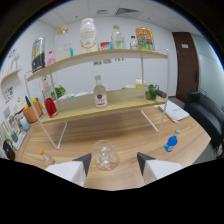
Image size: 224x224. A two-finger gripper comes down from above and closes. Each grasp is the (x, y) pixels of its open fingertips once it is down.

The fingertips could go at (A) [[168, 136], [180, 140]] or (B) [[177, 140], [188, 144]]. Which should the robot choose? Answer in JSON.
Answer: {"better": "A", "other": "finger_hits_object"}

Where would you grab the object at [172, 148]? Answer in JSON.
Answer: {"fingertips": [[167, 135], [182, 139]]}

